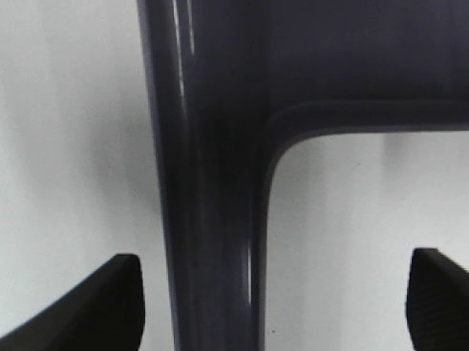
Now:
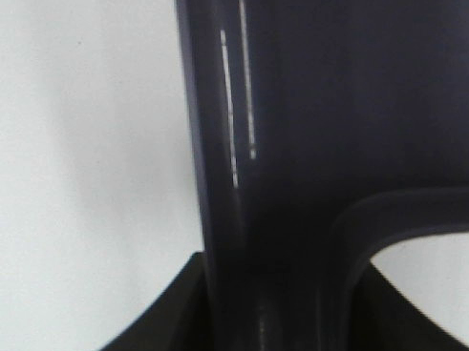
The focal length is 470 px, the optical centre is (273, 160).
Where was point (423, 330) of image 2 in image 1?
on the gripper
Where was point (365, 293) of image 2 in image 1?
on the gripper
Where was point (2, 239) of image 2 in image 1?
out of view
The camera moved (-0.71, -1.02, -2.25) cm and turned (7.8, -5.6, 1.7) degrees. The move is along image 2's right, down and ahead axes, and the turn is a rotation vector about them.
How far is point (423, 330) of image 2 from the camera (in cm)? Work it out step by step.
In image 1: it moves with the camera, so can't triangulate
Depth ≈ 8.2 cm
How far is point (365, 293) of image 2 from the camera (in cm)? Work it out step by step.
In image 1: it moves with the camera, so can't triangulate
Depth ≈ 9.8 cm
